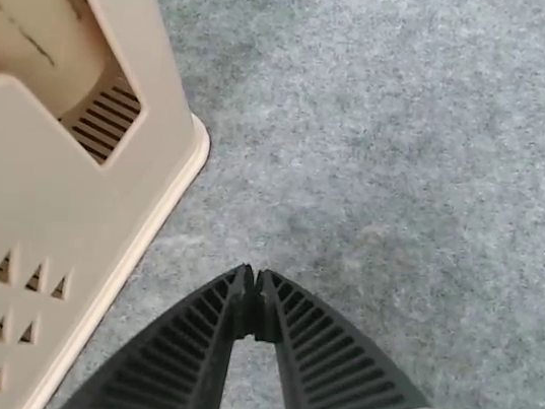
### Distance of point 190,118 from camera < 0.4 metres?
Yes

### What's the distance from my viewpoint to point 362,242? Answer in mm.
Point 362,242 sits about 180 millimetres away.

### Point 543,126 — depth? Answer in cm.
Close to 19.4 centimetres.

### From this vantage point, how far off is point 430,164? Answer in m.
It's roughly 0.190 metres from the lens.

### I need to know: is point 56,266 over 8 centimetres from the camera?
Yes

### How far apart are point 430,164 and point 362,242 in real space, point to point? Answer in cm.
Roughly 4.5 centimetres in a straight line.

